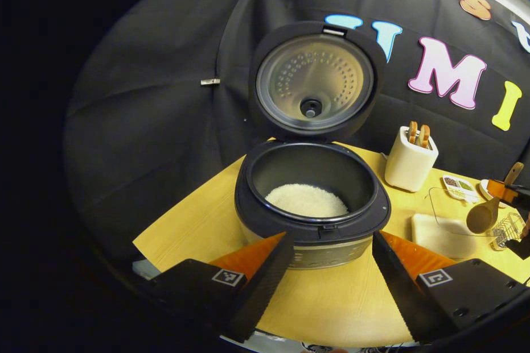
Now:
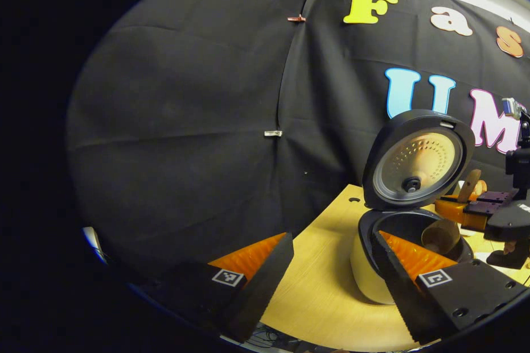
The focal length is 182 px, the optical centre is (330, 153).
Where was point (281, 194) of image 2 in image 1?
[220, 146]
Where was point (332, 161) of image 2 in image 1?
hidden
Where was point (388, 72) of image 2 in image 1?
[328, 18]
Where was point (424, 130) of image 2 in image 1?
[307, 38]
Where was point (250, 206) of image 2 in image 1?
[190, 159]
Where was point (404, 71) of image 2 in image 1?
[346, 17]
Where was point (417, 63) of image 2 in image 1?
[361, 11]
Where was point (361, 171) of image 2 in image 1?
hidden
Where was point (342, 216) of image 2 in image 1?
hidden
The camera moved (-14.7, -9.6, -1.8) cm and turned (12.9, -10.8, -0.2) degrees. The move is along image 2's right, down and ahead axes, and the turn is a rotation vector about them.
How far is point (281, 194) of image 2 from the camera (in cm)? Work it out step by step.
In image 1: (220, 146)
Lens distortion: too large to triangulate
Estimated depth ≈ 93.2 cm
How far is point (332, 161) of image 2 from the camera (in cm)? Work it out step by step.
In image 1: hidden, so can't triangulate
Estimated depth ≈ 88.5 cm
